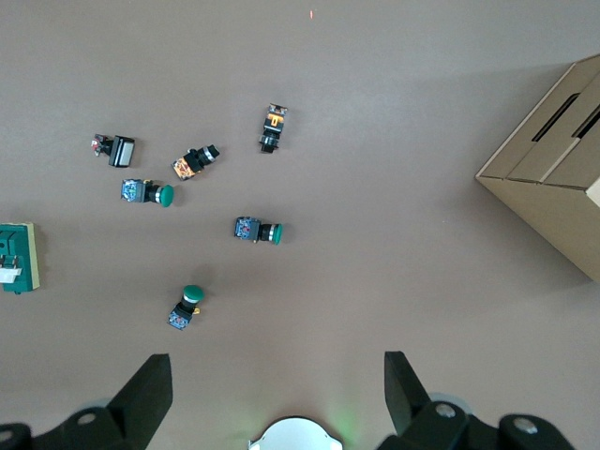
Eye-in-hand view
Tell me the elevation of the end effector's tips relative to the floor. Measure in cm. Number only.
48.5

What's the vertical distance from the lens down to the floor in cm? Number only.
63.4

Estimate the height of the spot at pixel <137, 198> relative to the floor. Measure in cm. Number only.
3.0

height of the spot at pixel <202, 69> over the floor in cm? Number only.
0.0

